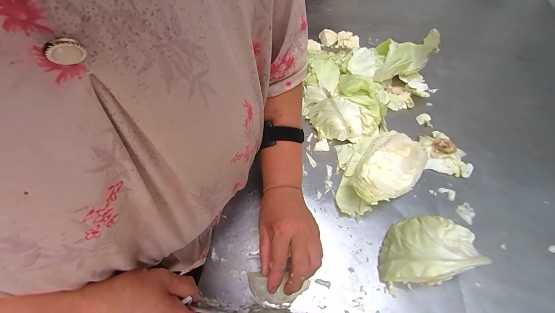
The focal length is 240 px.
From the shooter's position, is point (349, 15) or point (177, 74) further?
point (349, 15)

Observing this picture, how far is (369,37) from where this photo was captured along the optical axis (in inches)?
26.10

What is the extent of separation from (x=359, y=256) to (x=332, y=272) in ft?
0.162

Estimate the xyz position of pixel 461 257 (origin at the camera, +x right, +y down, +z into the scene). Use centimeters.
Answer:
(23.2, 12.6, 29.7)

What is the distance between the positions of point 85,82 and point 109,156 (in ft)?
0.151

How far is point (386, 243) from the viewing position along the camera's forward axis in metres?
0.360

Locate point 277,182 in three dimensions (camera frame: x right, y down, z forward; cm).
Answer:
(0.1, 3.7, 33.6)

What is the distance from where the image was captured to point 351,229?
380mm

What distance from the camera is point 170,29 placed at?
0.135 meters

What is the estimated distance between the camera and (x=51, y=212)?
0.134m

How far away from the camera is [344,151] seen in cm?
46.0

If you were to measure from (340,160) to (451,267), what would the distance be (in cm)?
22.2

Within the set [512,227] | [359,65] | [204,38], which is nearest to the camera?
[204,38]

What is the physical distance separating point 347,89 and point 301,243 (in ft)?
1.033

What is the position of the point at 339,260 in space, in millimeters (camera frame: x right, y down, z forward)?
(93, 157, 357)

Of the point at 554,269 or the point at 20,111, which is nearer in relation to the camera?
the point at 20,111

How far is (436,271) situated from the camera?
0.292m

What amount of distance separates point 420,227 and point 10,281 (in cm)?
42.2

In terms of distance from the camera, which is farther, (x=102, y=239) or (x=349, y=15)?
(x=349, y=15)

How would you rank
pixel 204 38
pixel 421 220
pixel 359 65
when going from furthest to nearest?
1. pixel 359 65
2. pixel 421 220
3. pixel 204 38

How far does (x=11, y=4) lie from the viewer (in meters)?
0.089

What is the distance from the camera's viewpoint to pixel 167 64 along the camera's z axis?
0.141 m

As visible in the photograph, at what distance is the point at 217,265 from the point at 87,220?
0.770ft
